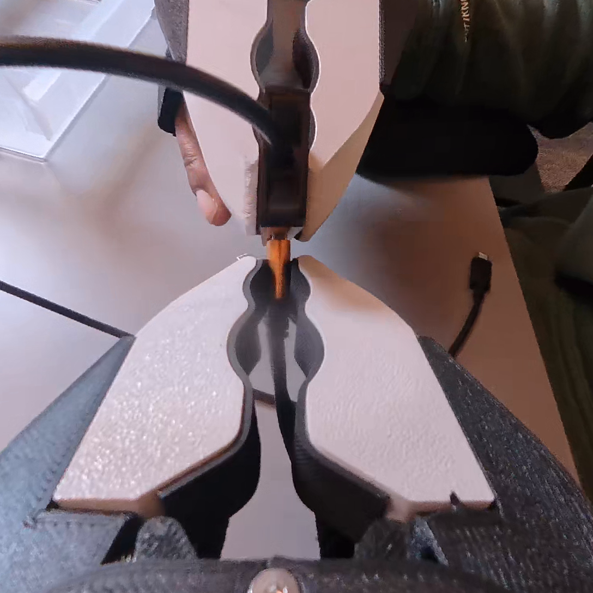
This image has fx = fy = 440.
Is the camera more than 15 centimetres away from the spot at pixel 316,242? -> Yes
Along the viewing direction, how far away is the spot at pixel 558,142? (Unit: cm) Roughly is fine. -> 156 centimetres
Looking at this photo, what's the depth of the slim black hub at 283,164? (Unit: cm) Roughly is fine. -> 12 centimetres
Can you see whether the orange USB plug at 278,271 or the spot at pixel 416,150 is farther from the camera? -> The spot at pixel 416,150
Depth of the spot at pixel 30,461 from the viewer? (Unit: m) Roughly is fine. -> 0.07 metres
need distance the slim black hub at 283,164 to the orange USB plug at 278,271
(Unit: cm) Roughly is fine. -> 3 centimetres
